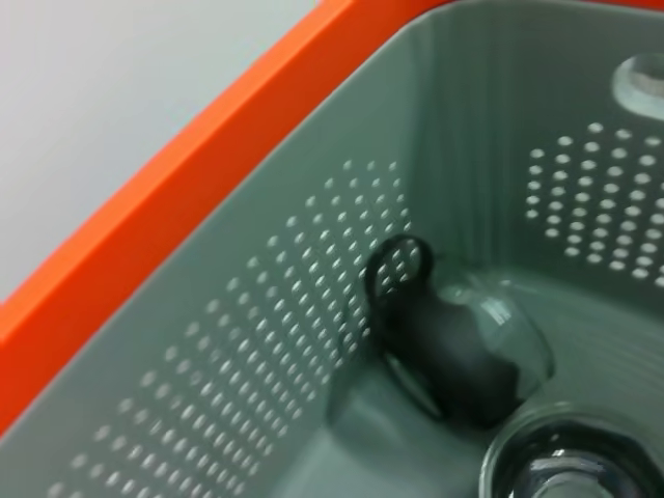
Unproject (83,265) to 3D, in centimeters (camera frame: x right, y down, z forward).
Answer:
(-6.1, 0.3, 16.1)

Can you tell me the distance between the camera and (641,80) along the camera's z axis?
21.9cm

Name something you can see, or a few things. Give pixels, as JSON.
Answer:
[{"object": "glass cup", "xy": [457, 348]}]

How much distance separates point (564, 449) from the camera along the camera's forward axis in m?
0.271

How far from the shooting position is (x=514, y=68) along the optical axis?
23.2 centimetres

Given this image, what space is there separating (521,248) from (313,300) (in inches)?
4.78

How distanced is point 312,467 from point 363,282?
0.321ft

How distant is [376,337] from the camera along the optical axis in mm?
293

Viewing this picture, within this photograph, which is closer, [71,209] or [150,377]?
[150,377]

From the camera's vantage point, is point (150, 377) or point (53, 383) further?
point (150, 377)

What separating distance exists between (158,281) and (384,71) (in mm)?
104

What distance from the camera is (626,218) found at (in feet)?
0.874

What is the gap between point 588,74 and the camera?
0.729 ft

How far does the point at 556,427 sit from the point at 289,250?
0.135 meters

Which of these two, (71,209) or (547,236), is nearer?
(71,209)

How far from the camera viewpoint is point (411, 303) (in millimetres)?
270

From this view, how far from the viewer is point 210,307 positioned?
0.678 feet

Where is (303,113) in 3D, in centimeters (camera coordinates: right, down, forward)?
(-0.7, -4.4, 19.9)
